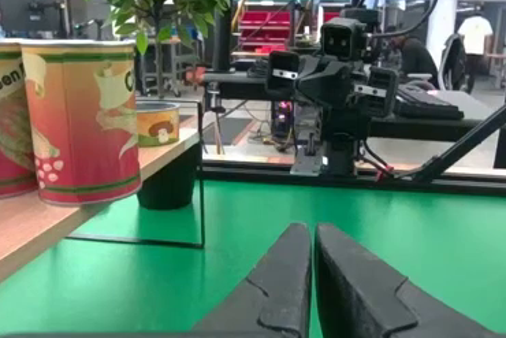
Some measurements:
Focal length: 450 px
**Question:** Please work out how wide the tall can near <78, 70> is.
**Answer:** 0.061m

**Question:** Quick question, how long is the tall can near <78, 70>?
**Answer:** 0.096m

